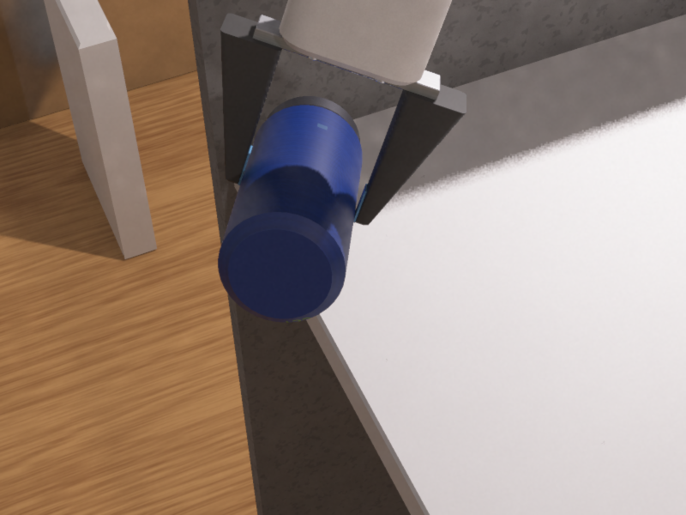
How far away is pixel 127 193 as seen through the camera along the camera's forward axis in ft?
5.193

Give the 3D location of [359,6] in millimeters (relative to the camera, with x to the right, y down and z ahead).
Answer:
(8, -115, 602)

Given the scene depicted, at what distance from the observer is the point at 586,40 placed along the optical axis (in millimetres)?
945

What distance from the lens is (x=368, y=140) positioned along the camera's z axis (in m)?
0.889

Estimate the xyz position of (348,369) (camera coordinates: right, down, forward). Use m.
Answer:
(0.003, 0.065, 0.765)

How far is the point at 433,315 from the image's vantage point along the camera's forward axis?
31.07 inches

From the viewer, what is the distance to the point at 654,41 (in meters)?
0.951

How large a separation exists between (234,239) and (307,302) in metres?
0.047

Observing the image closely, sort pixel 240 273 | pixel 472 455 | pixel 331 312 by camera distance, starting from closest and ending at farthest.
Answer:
pixel 240 273 → pixel 472 455 → pixel 331 312

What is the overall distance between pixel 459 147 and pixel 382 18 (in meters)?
0.288

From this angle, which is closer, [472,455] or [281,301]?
[281,301]

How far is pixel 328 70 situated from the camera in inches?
33.89

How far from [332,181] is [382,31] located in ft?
0.280

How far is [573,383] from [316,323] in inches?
6.23

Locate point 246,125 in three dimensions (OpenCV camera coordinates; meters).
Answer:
(-0.048, -0.066, 0.656)

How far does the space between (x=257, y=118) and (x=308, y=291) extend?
9.4cm

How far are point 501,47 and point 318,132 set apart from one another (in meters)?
0.268

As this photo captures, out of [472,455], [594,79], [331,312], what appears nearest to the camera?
[472,455]

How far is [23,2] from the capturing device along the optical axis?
169.7cm

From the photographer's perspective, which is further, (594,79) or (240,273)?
(594,79)

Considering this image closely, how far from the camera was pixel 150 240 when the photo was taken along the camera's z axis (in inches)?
65.27

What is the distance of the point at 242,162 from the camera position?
0.669 metres

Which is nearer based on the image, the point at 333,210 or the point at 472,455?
the point at 333,210
